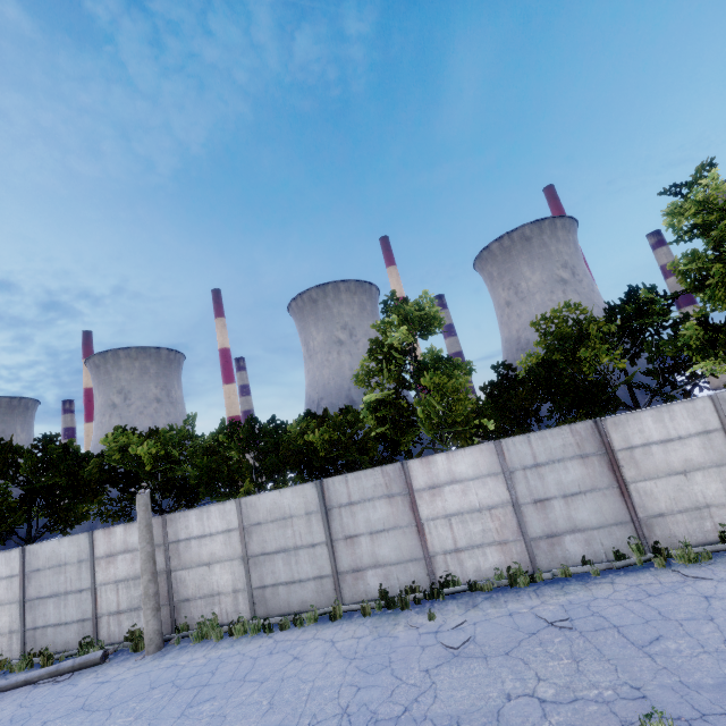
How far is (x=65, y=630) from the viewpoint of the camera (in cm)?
1268

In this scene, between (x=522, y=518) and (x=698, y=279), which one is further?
(x=698, y=279)

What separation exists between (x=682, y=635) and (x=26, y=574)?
19.6m

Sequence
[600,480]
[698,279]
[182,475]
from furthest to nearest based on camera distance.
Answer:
[182,475] > [698,279] > [600,480]

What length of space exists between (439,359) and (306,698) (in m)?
10.6

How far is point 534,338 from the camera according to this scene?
77.2 m

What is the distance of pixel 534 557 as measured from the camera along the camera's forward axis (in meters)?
10.2

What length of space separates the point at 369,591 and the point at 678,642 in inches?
290

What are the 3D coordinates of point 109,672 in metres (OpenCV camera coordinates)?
(-7.16, 8.74, 10.26)

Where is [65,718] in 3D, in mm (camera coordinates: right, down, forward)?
(-6877, 8213, 8383)

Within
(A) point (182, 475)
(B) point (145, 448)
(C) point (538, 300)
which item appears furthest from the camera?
(C) point (538, 300)

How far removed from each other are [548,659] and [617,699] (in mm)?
1332

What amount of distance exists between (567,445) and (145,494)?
13.4 meters

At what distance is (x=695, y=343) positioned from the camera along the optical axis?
46.4 feet

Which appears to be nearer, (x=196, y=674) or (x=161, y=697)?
(x=161, y=697)

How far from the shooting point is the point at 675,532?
31.8ft

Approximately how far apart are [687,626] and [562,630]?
2124mm

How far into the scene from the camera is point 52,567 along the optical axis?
13227 millimetres

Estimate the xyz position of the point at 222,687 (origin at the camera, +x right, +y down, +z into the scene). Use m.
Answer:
(-3.14, 7.29, 8.14)

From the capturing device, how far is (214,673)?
29.1ft

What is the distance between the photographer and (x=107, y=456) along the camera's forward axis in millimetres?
17938

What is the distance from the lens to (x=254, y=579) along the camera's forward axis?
1170cm

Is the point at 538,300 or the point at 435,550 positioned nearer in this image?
the point at 435,550
